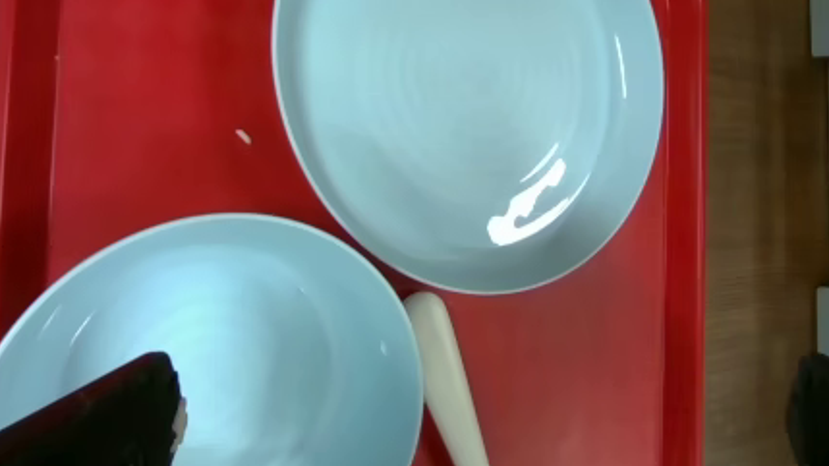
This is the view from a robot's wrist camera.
### distance from fingertips to the light blue plate located at (x=238, y=291)?
A. 151 mm
B. 277 mm
A

